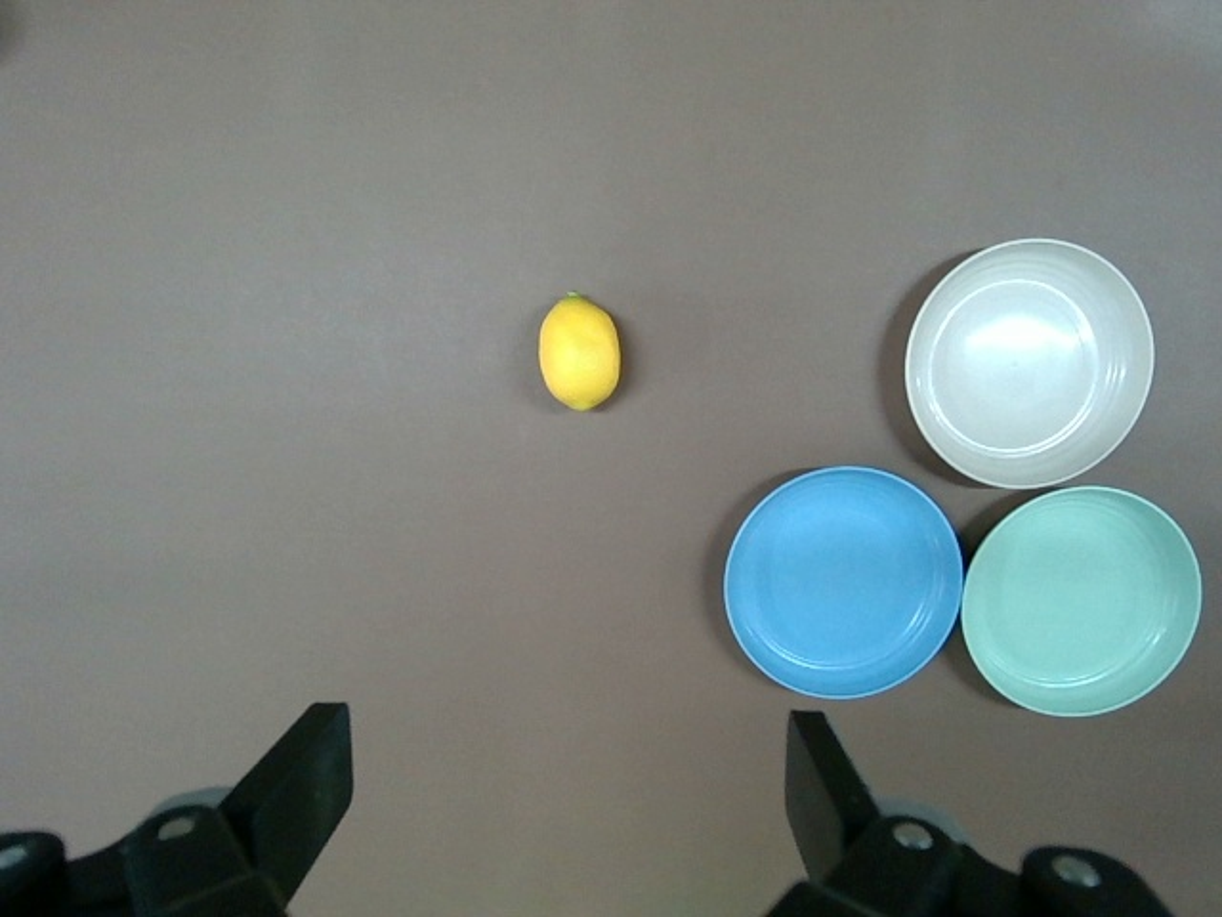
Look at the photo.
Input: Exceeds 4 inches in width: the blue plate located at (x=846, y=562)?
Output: Yes.
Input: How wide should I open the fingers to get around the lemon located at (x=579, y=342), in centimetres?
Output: About 6.1 centimetres across.
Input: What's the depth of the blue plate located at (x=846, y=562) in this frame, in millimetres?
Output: About 629 millimetres from the camera.
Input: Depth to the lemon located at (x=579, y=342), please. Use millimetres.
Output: Somewhere near 558 millimetres.
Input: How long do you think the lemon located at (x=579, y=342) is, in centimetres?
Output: Estimated 8.9 centimetres.
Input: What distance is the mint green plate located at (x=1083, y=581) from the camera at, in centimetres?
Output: Looks like 62.3 centimetres.
